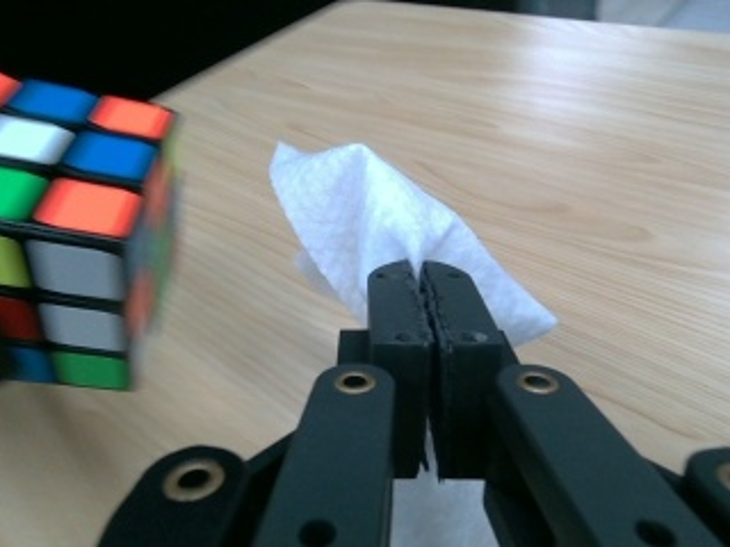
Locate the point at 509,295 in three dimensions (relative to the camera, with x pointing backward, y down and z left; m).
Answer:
(-0.129, 0.006, -0.038)

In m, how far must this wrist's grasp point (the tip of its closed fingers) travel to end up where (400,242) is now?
0.02

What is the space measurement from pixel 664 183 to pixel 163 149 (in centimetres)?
25.0

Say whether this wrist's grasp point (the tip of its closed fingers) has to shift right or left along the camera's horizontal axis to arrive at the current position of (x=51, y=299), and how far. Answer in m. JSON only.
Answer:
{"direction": "left", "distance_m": 0.084}

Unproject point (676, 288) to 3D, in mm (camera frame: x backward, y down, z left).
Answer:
(-212, 7, -136)

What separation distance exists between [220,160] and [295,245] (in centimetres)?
12.2

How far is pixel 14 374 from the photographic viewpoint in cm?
12.6

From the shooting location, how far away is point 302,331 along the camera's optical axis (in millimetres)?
233

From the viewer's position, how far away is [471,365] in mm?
74

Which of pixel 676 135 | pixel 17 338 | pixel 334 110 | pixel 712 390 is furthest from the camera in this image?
pixel 334 110

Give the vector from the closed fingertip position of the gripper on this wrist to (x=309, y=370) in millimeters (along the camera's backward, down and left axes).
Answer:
(-104, 36, 35)

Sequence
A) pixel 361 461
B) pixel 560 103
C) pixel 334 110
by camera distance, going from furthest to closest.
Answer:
1. pixel 334 110
2. pixel 560 103
3. pixel 361 461

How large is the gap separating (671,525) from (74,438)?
0.23m

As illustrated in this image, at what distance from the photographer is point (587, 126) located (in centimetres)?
31.0

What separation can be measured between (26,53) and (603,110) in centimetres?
83.7

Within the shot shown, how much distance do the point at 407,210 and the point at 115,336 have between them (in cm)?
8.0

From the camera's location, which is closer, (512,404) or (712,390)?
(512,404)

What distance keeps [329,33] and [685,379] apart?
17.93 inches

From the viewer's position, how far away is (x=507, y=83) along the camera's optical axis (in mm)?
367

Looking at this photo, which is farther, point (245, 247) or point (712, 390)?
point (245, 247)

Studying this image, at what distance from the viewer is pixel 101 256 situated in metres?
0.11

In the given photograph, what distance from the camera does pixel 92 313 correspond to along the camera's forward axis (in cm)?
11.9

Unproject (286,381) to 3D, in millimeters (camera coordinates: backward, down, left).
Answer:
(-214, 47, 34)

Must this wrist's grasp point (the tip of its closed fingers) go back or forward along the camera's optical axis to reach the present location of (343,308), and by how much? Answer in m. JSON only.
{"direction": "forward", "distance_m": 0.127}

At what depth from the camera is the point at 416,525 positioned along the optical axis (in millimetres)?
160

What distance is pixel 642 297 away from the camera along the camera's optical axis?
0.695 feet

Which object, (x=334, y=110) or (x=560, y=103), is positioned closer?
(x=560, y=103)
